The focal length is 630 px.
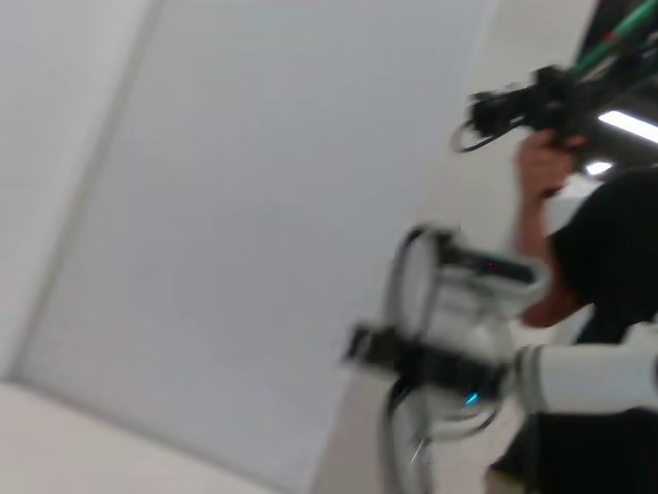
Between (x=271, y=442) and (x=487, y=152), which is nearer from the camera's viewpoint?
(x=271, y=442)

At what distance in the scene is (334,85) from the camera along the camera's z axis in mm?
715

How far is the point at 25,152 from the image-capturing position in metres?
0.617

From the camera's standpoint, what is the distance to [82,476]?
0.616 metres

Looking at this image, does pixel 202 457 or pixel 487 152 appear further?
pixel 487 152

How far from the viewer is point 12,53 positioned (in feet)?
1.794

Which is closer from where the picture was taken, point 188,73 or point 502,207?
point 188,73

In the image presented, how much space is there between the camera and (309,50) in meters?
0.716

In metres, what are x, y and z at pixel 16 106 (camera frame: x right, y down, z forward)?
(-0.284, -0.128, 0.577)

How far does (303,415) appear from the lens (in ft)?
2.474

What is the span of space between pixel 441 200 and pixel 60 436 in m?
0.847

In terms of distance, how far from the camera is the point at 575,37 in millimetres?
1356

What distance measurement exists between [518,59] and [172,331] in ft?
3.167

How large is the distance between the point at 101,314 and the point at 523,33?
1045 millimetres

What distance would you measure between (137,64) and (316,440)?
483mm

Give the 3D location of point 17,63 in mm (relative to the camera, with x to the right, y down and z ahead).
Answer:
(-273, -161, 556)

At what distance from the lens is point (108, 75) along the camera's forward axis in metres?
0.710

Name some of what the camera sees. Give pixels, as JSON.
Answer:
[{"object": "person", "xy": [608, 257]}]
